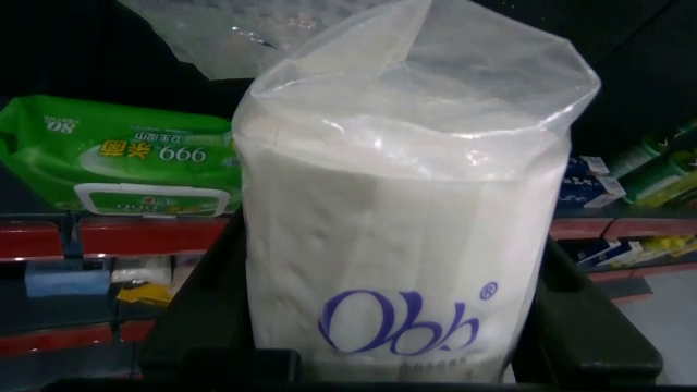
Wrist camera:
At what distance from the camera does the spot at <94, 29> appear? It's about 44.9cm away.
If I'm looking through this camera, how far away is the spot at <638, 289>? It's roughly 176.0cm from the lens.
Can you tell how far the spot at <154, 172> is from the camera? About 28.2cm from the camera.
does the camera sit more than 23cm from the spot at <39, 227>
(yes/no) Yes
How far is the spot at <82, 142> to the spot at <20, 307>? Just about 54.3cm.
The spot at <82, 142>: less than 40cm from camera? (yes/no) Yes
